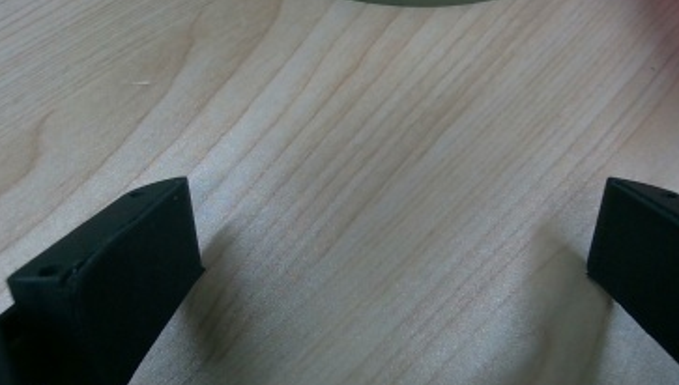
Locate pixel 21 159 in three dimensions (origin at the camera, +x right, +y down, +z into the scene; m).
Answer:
(-0.086, -0.009, 0.112)

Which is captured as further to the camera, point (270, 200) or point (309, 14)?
point (309, 14)

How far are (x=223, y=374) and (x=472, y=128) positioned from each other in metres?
0.09

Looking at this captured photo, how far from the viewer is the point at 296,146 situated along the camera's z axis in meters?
0.11

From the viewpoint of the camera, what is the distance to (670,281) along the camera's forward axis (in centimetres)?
6.5

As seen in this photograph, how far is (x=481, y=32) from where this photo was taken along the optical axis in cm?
12.3

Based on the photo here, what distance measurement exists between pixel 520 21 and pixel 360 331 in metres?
0.11

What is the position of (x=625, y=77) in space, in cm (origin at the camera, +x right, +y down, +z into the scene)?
(8.4, -3.4, 11.4)

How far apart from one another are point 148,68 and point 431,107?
85 mm

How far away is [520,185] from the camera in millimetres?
102

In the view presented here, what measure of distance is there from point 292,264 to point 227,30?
78mm

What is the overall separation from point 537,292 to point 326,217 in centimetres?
5.3

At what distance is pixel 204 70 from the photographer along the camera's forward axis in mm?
122

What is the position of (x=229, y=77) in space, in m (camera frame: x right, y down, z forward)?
(-0.032, -0.034, 0.120)

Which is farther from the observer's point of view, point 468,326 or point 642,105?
point 642,105

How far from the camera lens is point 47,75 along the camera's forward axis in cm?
12.3

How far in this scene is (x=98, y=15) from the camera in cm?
13.2

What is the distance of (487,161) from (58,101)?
122 mm

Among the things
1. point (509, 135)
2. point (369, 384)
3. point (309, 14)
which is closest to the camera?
point (369, 384)

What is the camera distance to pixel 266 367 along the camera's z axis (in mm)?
88

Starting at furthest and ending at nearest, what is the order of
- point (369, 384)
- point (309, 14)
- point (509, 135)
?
1. point (309, 14)
2. point (509, 135)
3. point (369, 384)

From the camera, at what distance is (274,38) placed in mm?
126

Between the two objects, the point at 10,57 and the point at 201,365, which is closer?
the point at 201,365
